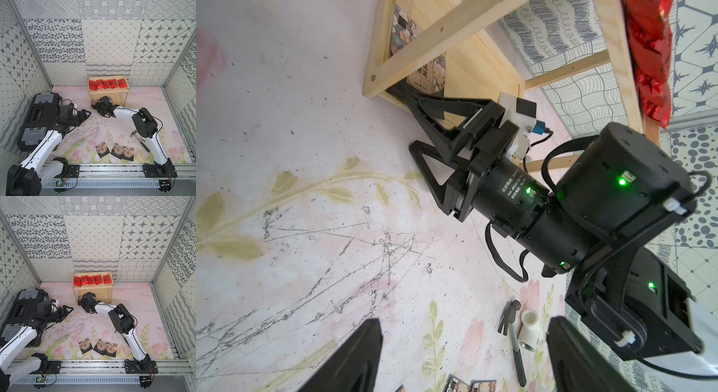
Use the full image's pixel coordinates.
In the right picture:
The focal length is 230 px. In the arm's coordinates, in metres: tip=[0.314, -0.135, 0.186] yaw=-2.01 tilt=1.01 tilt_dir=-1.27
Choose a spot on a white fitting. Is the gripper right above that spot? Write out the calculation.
White fitting: pixel (528, 326)
Going straight down, the gripper lands at: (320, 279)
Error right in the picture ≈ 0.372 m
Error up in the picture ≈ -0.133 m
Picture right, in the arm's axes = (cos(yaw), sin(yaw)) = (cos(-2.01), sin(-2.01)) = (-0.425, -0.905)
Picture up, in the arm's axes = (-sin(yaw), cos(yaw)) = (0.905, -0.425)
Move = error right * picture right + error up * picture up = 0.372 * (-0.425, -0.905) + (-0.133) * (0.905, -0.425) = (-0.278, -0.280) m
Target = tip + move = (0.314, -0.135) + (-0.278, -0.280) = (0.036, -0.415) m
Length of the move = sqrt((-0.278)^2 + (-0.280)^2) = 0.395 m
Lined up (within 0.02 m)? 0.395 >= 0.02, so no
